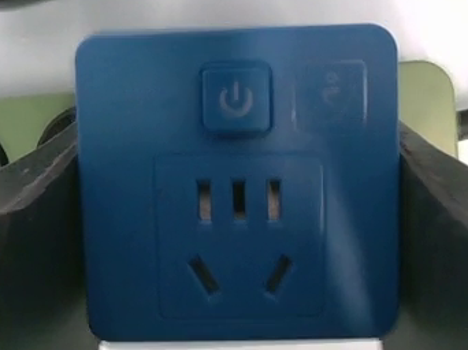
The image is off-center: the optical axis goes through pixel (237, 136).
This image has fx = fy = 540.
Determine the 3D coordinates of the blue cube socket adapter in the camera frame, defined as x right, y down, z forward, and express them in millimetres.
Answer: (0, 2, 94)
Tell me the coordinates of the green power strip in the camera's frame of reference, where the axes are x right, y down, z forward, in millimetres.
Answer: (-71, -5, 171)
